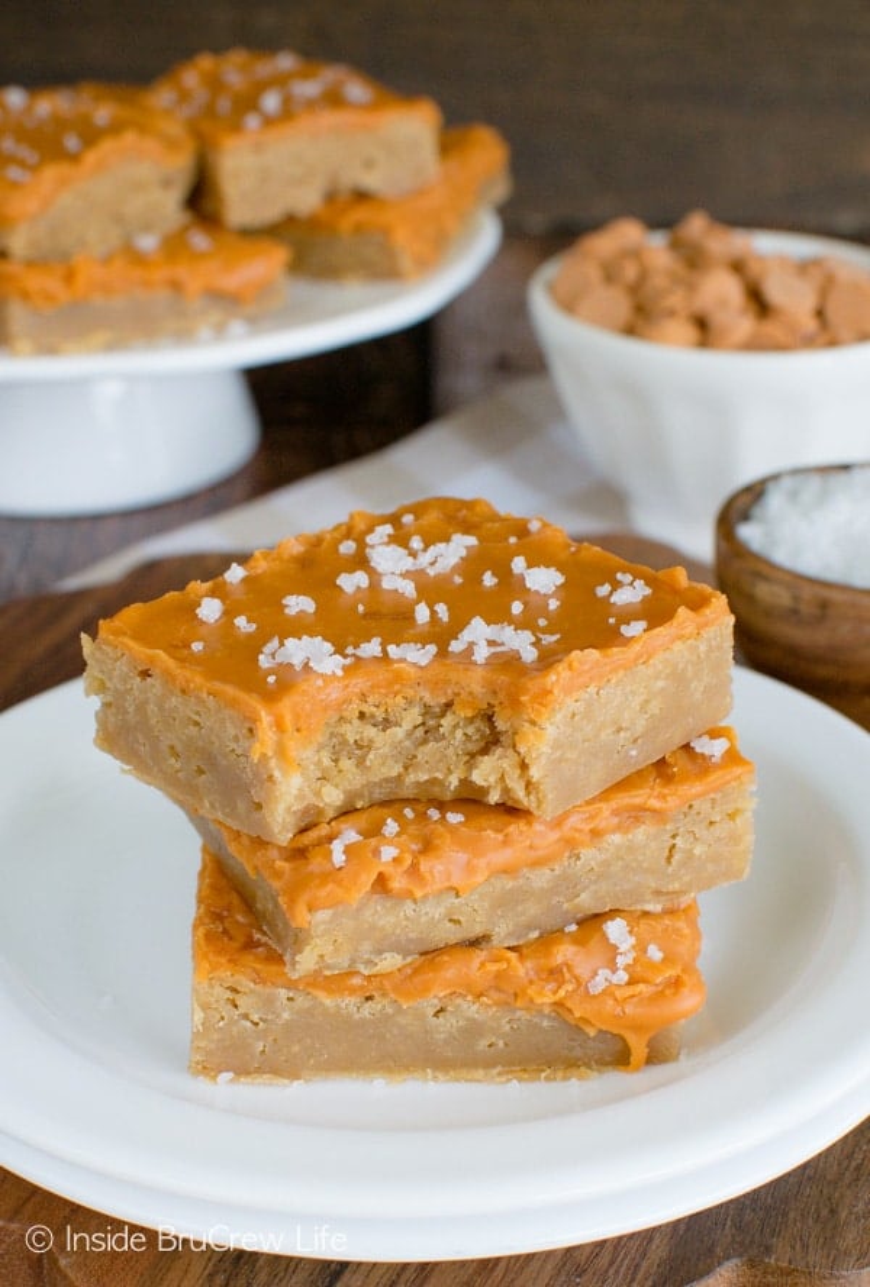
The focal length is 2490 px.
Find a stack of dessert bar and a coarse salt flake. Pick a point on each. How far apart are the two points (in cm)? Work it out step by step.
Stack of dessert bar: at (438, 793), depth: about 27.3 cm
Coarse salt flake: at (493, 641), depth: about 26.8 cm
Offset across the image: about 1.8 cm
Depth offset = 27.3 - 26.8 = 0.5 cm
Distance = sqrt(offset across the image^2 + depth offset^2) = sqrt(1.8^2 + 0.5^2) = 1.9 cm
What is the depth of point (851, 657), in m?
0.34
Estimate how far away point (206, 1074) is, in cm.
27.0
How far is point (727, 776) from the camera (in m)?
0.28
